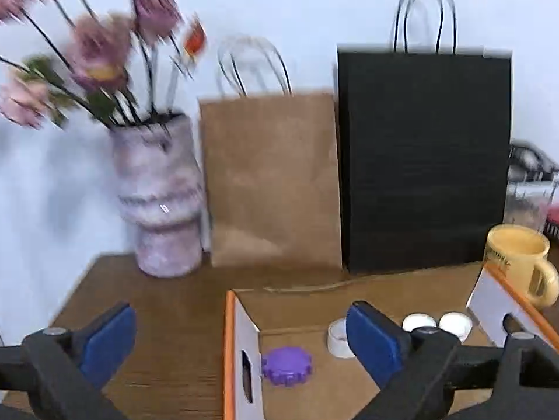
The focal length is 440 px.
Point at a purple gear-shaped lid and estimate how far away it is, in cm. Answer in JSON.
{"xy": [287, 366], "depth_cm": 43.7}
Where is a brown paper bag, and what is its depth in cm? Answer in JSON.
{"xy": [268, 179], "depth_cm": 64.7}
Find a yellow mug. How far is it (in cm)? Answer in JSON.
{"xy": [519, 261], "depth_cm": 48.1}
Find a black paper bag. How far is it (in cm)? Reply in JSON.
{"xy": [422, 162], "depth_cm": 57.5}
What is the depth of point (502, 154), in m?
0.554
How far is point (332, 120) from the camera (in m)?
0.612
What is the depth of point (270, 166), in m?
0.642
